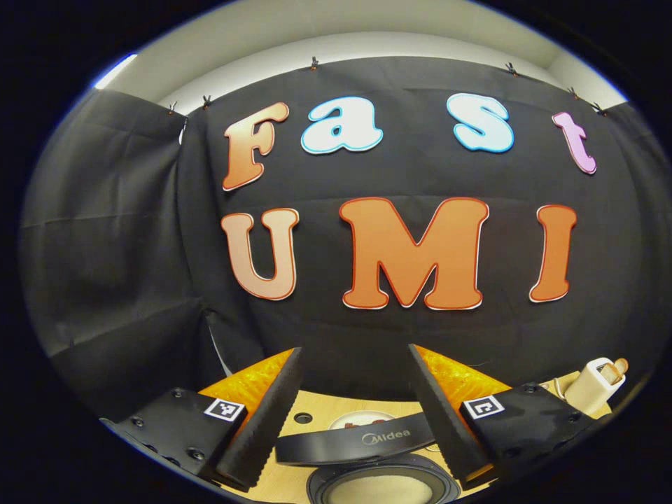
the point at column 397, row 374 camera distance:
57 centimetres.
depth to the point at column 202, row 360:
73 centimetres.
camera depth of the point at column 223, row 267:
78 centimetres.
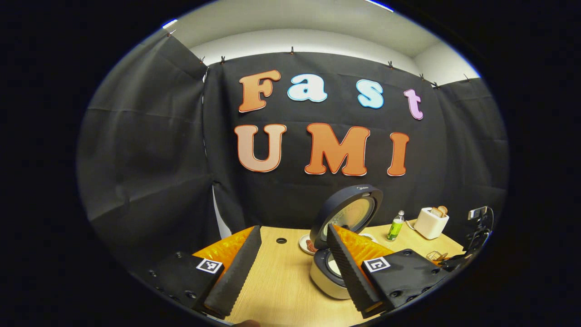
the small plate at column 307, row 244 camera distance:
63 centimetres.
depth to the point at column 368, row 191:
32 centimetres.
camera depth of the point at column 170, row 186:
53 centimetres.
